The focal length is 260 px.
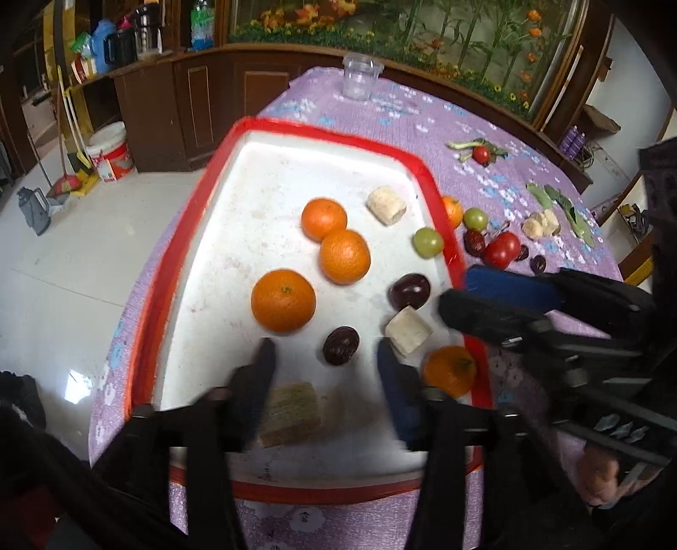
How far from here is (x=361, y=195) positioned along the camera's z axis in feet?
0.780

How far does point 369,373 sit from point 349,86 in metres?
0.480

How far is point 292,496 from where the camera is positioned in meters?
0.091

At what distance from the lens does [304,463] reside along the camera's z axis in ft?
0.383

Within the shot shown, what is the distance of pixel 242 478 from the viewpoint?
10.5 centimetres

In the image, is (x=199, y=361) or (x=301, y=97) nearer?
(x=199, y=361)

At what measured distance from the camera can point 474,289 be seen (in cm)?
12.7

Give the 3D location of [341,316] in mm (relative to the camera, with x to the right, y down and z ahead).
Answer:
(11, 26, 169)

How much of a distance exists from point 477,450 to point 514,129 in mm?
1675

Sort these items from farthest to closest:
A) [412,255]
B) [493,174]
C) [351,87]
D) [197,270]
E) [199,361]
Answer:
[351,87]
[493,174]
[412,255]
[197,270]
[199,361]

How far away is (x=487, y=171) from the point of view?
352 millimetres

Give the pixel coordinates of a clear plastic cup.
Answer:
(361, 76)

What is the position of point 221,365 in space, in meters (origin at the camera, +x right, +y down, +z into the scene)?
(-0.060, 0.051, 0.136)

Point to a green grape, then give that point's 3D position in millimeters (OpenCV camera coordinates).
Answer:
(427, 242), at (85, -29, 203)

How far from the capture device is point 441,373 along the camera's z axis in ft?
0.449

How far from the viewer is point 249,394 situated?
7.8 cm

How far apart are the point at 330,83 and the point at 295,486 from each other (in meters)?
0.622

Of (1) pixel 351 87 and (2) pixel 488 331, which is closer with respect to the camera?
(2) pixel 488 331

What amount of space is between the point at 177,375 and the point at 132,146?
170.6 cm
